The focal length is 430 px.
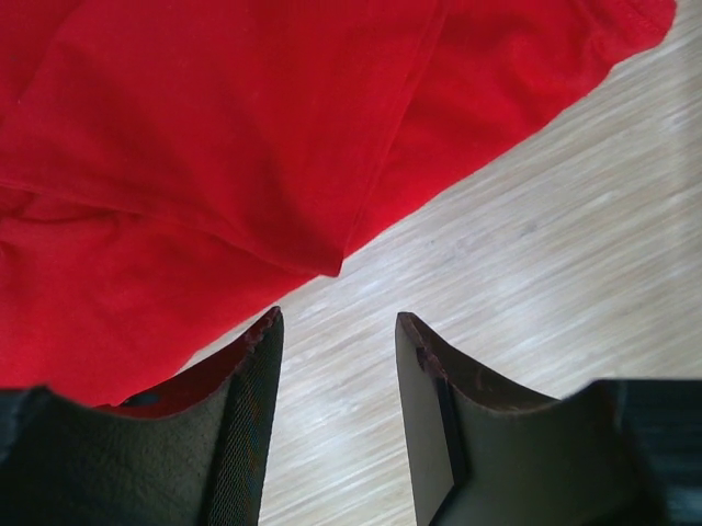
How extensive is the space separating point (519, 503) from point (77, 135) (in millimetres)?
151

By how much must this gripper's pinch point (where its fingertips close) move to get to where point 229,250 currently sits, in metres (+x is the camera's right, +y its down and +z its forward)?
(-0.043, -0.024, 0.015)

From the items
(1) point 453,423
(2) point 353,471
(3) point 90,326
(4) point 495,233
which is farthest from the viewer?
(2) point 353,471

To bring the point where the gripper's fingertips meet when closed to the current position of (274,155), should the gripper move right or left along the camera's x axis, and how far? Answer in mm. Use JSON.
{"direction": "left", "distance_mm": 24}

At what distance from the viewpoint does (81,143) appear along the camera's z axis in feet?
0.44

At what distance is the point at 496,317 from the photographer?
235 mm

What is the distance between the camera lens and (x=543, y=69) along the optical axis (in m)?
0.15

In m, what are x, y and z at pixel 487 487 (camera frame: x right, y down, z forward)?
(0.019, 0.032, 0.061)

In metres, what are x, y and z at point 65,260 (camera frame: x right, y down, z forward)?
(-0.105, -0.002, 0.156)

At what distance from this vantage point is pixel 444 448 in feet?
0.25

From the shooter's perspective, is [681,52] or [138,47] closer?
[138,47]

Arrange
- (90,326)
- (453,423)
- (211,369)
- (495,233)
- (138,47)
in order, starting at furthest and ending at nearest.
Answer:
1. (495,233)
2. (90,326)
3. (138,47)
4. (211,369)
5. (453,423)

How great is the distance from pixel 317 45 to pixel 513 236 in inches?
5.07

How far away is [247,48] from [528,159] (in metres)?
0.13

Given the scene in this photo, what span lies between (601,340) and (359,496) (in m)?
0.19

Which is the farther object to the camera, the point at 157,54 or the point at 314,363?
the point at 314,363

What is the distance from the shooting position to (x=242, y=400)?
0.278 ft

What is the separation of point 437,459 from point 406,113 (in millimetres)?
116

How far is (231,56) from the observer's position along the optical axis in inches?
5.34

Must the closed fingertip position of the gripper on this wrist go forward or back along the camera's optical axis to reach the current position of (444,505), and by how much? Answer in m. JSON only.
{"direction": "back", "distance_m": 0.071}

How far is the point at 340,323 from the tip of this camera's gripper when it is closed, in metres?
0.07

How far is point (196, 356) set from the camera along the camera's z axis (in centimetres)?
20.5

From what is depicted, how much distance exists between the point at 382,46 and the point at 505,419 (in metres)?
0.13

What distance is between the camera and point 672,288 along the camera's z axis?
0.25 metres

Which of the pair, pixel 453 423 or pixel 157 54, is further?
pixel 157 54

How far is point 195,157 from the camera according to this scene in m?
0.15

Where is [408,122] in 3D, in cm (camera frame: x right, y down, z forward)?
(2.0, -5.2, 15.5)
